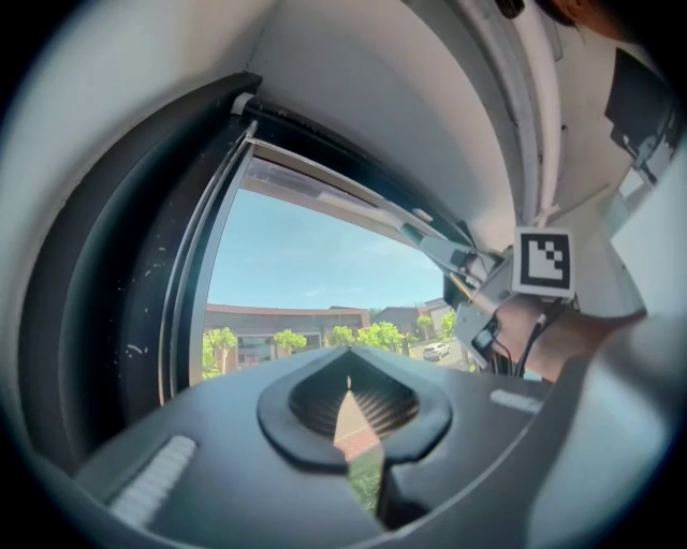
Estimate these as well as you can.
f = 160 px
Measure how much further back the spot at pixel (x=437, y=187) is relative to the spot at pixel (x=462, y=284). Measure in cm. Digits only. 28.3
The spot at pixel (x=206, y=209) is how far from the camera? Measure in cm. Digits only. 10.2
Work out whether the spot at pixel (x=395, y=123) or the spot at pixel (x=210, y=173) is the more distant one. spot at pixel (x=395, y=123)
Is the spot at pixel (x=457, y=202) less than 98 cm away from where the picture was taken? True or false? True
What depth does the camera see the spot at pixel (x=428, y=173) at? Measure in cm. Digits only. 40.8
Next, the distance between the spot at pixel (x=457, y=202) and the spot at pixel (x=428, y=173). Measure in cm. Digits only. 22.1
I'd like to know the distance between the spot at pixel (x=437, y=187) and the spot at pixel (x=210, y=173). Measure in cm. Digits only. 58.4
